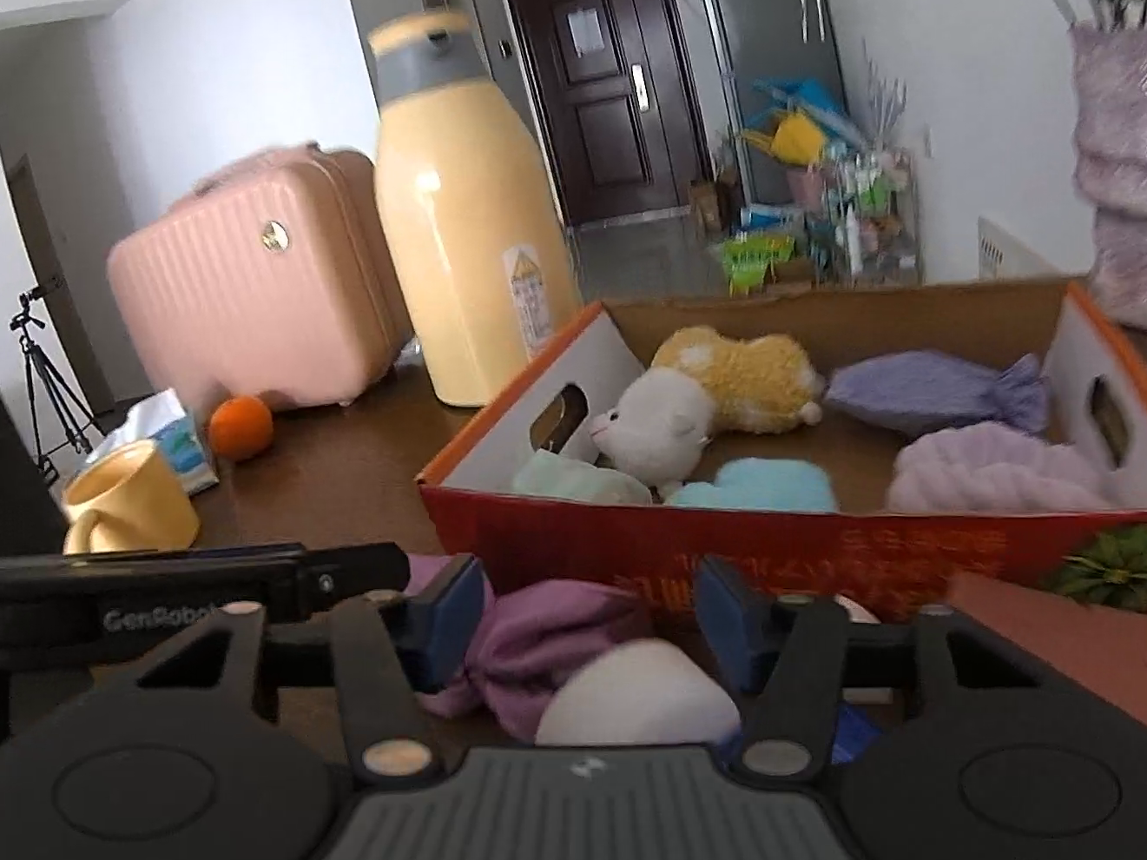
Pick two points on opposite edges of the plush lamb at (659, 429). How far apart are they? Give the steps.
Physical size ≈ 5.7 cm
Edges: (625, 391), (694, 469)
Apparent size = √((694 - 625)² + (469 - 391)²) = 104 px
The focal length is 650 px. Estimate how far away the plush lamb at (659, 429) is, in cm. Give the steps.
Depth = focal length × physical size / apparent size = 650 × 5.7 / 104 = 35.6 cm
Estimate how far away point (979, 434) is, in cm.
24.1
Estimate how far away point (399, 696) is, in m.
0.067
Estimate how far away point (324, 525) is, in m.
0.401
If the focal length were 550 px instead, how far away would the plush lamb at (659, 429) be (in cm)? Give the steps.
Depth = focal length × physical size / apparent size = 550 × 5.7 / 104 = 30.1 cm
